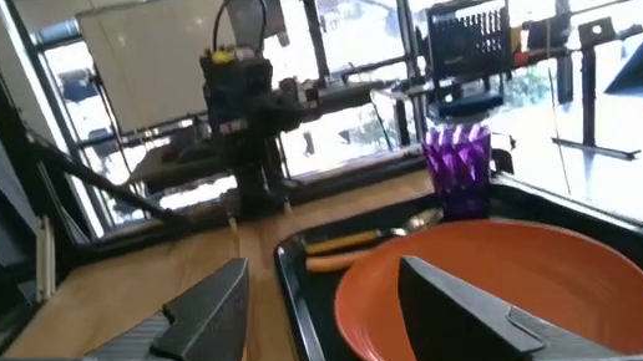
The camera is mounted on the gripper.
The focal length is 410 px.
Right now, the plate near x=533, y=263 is 37.1 centimetres from the gripper tips.
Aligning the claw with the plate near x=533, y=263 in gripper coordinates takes 22.8 centimetres right and 13.8 centimetres down.
